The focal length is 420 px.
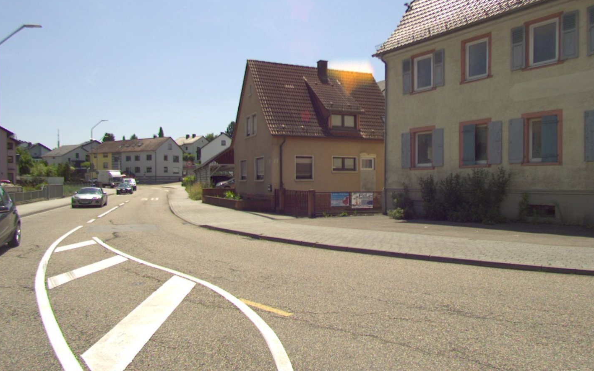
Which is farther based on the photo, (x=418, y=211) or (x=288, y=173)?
(x=288, y=173)

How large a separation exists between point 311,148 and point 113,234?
42.1 ft

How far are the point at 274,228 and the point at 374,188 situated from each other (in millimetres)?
12525

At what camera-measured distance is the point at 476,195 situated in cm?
1485

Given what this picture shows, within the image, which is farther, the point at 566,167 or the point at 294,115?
the point at 294,115

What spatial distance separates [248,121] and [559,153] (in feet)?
62.0

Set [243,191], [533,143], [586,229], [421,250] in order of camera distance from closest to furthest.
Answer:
[421,250], [586,229], [533,143], [243,191]

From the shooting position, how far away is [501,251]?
8911 millimetres

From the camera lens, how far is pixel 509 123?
47.2ft

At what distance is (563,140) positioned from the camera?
13126 millimetres

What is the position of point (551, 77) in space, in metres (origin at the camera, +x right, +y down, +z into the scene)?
(8.30, -3.41, 13.43)

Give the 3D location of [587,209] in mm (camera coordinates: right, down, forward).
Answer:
(8829, 706, 12529)

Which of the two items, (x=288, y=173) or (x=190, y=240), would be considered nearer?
(x=190, y=240)

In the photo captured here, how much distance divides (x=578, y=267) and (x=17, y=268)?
10.4m

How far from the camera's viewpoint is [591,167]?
12520 mm

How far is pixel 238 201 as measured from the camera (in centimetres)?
2367

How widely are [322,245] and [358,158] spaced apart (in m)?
15.9

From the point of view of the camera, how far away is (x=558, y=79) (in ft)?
43.3

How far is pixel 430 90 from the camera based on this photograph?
1709cm

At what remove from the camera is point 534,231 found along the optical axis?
12291 mm

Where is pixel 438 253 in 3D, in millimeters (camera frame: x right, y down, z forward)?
(2990, 1399, 8774)

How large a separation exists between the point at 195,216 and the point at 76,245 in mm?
10136

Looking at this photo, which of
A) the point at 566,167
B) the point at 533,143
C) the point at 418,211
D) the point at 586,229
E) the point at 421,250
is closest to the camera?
the point at 421,250
